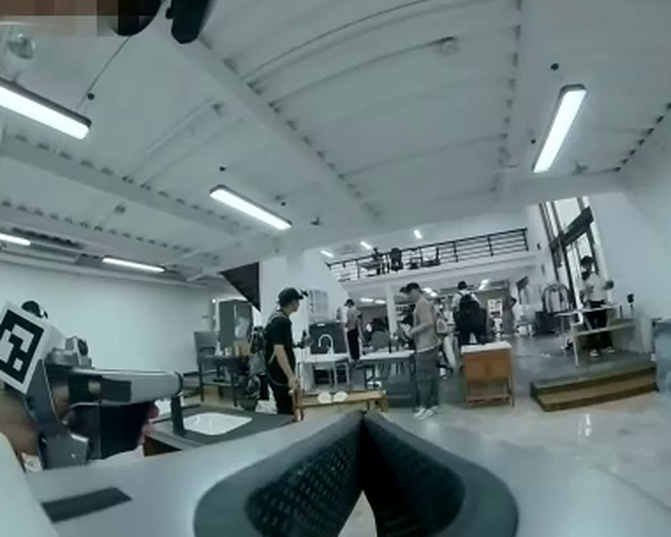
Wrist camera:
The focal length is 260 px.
point 439,212 distance from viewpoint: 3.71m
more distant: point 233,353 or point 492,389: point 233,353
point 330,215 distance from lens: 4.05m
range to point 430,340: 3.02m
point 423,66 camera depth: 1.61m
est. distance point 233,353 to point 330,215: 3.36m
